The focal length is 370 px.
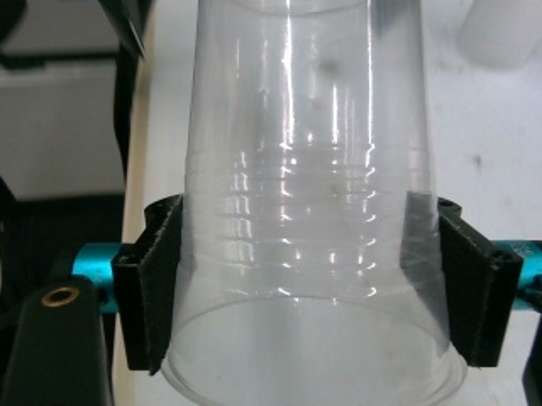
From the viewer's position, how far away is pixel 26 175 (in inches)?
39.09

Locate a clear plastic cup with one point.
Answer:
(310, 212)

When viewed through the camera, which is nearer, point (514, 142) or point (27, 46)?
point (514, 142)

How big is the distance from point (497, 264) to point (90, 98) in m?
1.30

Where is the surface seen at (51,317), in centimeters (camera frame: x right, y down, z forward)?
(-3.3, 1.7, 5.5)

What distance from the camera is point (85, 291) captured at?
0.06 meters

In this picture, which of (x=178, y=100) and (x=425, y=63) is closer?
(x=178, y=100)

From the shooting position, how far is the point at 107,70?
1.24m

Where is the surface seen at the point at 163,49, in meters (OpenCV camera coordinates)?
(-0.109, -0.155, 0.367)

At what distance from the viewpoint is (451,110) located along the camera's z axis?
323mm

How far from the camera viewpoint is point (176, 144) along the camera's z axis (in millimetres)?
297

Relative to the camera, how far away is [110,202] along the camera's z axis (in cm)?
43.9

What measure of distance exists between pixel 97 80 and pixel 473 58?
118.1 cm

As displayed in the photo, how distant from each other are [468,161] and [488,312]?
0.25m

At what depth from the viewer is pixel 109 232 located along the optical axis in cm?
39.3

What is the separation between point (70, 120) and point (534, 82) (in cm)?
115.5

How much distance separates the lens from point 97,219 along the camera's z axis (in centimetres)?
40.3

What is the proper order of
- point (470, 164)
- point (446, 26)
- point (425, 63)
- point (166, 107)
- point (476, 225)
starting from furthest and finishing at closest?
point (446, 26) > point (425, 63) > point (166, 107) > point (470, 164) > point (476, 225)
